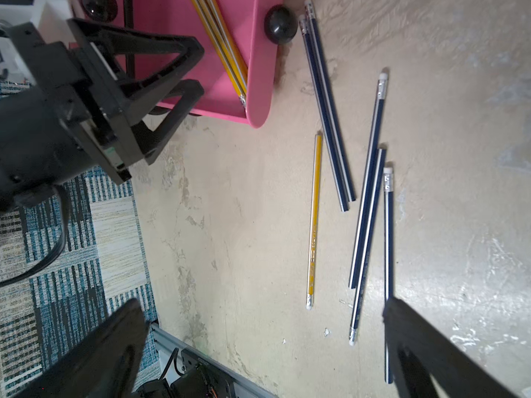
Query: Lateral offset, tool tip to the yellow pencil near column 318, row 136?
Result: 5.5 centimetres right
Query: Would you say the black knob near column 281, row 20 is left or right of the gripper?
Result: right
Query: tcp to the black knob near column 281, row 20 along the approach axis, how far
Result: 19.1 centimetres
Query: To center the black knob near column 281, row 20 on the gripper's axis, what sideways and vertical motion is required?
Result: 1.4 centimetres right and 10.1 centimetres up
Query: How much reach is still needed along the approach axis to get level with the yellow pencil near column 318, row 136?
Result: 18.8 centimetres
